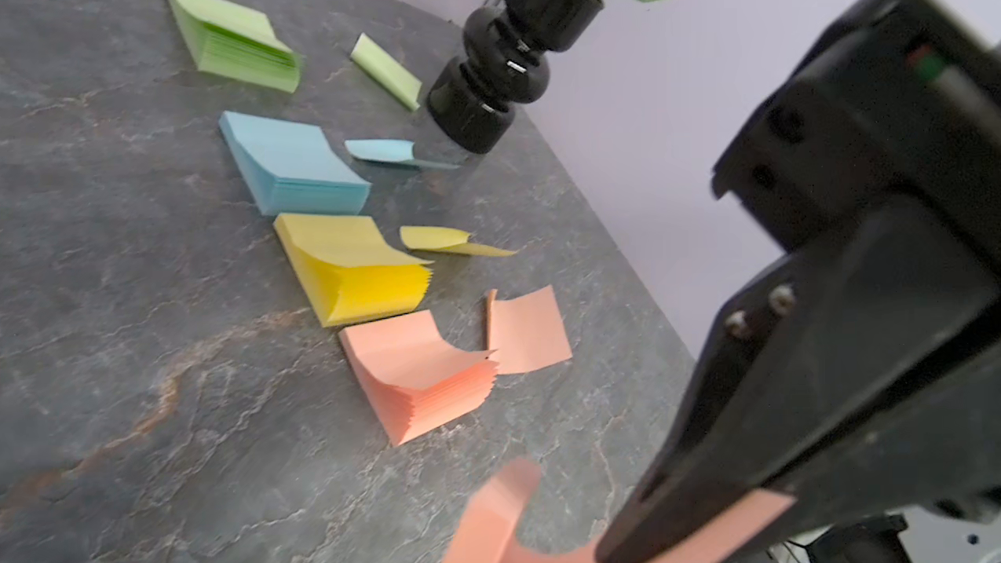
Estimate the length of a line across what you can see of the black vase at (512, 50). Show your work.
Actual span ≈ 9.7 cm
Opposite edges: (469, 16), (548, 78)
Span in pixels = √((548 - 469)² + (78 - 16)²) = 100 px
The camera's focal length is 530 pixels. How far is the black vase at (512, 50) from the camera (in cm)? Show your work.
Depth = focal length · actual span / span in pixels = 530 · 9.7 / 100 = 51.4 cm
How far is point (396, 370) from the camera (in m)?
0.329
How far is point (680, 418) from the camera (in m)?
0.113
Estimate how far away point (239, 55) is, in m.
0.394
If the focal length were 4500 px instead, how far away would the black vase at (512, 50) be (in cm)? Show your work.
Depth = focal length · actual span / span in pixels = 4500 · 9.7 / 100 = 436.5 cm
